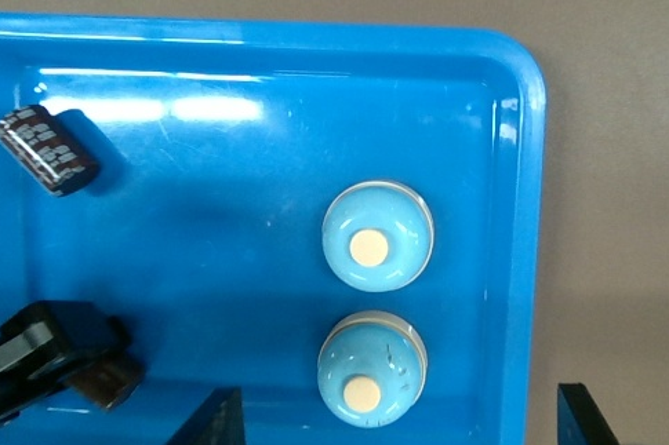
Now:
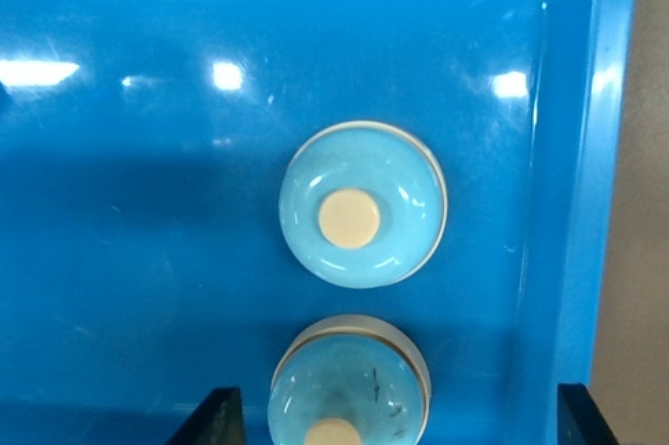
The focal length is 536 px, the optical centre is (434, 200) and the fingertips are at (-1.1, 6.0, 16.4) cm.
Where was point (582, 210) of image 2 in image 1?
[520, 241]
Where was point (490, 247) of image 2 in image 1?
[464, 260]
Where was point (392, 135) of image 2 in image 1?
[395, 191]
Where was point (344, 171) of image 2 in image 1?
[364, 217]
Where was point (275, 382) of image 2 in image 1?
[321, 355]
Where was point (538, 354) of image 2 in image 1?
[497, 335]
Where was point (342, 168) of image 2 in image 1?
[363, 215]
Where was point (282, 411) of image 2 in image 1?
[327, 373]
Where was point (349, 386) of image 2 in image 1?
[372, 356]
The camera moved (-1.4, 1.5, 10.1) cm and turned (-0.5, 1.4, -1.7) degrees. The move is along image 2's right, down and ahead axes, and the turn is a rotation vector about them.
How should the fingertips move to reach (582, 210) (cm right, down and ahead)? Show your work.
In image 1: (520, 241)
Lens distortion: small
Without the rotation = (520, 241) rotated by (0.5, -1.4, 1.7) degrees = (505, 238)
Shift in x = 505 − 582 = -77 px
Pixels from centre = 505 − 434 = 71 px
Depth = (focal length × move right − pixels from centre × move ahead) / shift = (536 × (-1.4) − 71 × 10.1) / (-77) = (-750.4 − 717.1) / (-77) = -1467.5 / (-77) = 19.1 cm
Right of the camera = (x − centre x) × depth / focal length = (582 − 434) × 19.1 / 536 = 5.3 cm
Down from the camera = (y − centre y) × depth / focal length = (210 − 200) × 19.1 / 536 = 0.4 cm
From the fingertips = (right, down, depth) − fingertips = (5.3, 0.4, 19.1) − (-1.1, 6.0, 16.4) = (6.4, -5.6, 2.7) cm
Is that point where the fingertips would close? no
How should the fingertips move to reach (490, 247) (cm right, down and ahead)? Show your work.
In image 1: (464, 260)
Lens distortion: small
Without the rotation = (464, 260) rotated by (0.5, -1.4, 1.7) degrees = (449, 256)
Shift in x = 449 − 490 = -41 px
Pixels from centre = 449 − 434 = 15 px
Depth = (focal length × move right − pixels from centre × move ahead) / shift = (536 × (-1.4) − 15 × 10.1) / (-41) = (-750.4 − 151.5) / (-41) = -901.9 / (-41) = 22.0 cm
Right of the camera = (x − centre x) × depth / focal length = (490 − 434) × 22.0 / 536 = 2.3 cm
Down from the camera = (y − centre y) × depth / focal length = (247 − 200) × 22.0 / 536 = 1.9 cm
From the fingertips = (right, down, depth) − fingertips = (2.3, 1.9, 22.0) − (-1.1, 6.0, 16.4) = (3.4, -4.1, 5.6) cm
Is that point where the fingertips would close? no
